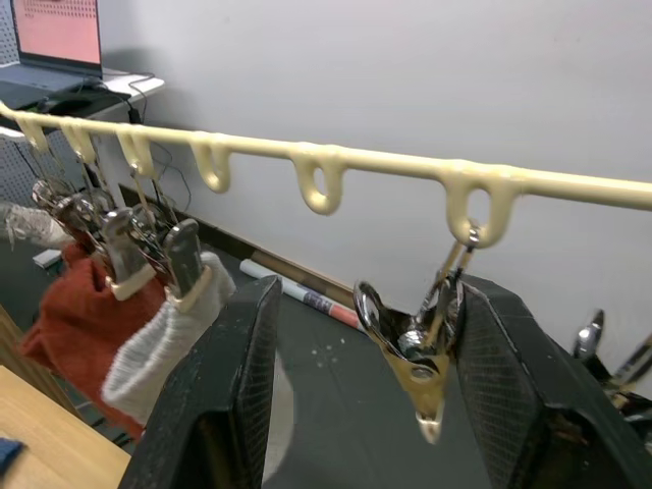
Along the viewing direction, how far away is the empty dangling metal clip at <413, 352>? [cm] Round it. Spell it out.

Ten centimetres.

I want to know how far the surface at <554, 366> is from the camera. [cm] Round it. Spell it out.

Six centimetres.

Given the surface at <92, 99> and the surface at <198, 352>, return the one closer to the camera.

The surface at <198, 352>.

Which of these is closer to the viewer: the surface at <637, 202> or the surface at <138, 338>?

The surface at <637, 202>.

